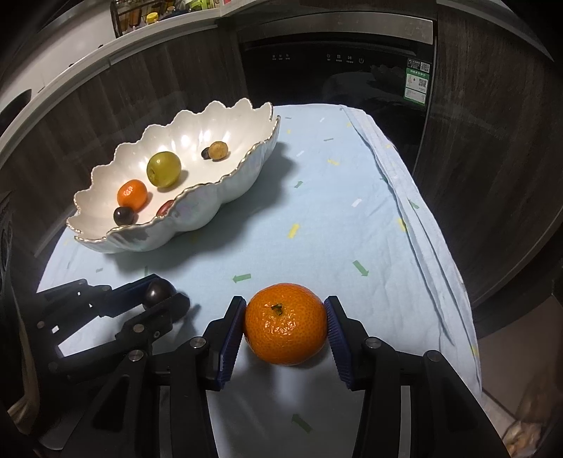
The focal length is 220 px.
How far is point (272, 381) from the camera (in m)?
0.113
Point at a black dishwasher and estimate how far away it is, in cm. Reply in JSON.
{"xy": [393, 85], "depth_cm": 28.0}
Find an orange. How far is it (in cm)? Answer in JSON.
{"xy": [284, 317], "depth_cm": 9.5}
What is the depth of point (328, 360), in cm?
11.6
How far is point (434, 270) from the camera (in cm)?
13.5
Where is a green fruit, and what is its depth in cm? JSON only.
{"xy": [165, 166], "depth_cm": 22.2}
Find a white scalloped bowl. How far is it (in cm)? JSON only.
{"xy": [206, 185], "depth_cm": 13.5}
